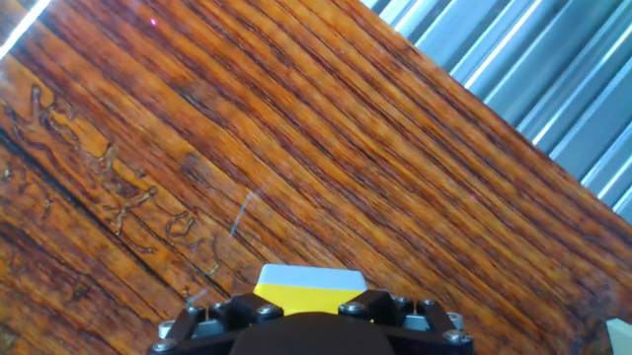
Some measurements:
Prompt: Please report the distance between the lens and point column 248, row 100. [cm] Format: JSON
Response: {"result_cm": 38.6}

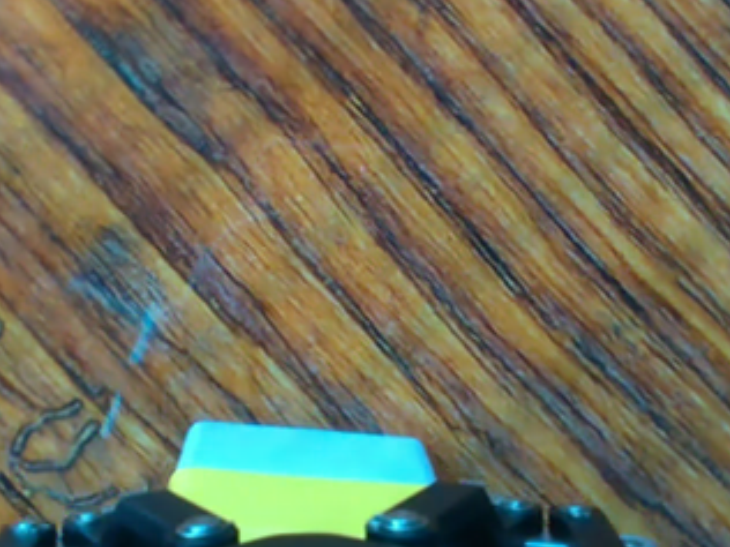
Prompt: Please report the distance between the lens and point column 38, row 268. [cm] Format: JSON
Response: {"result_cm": 30.3}

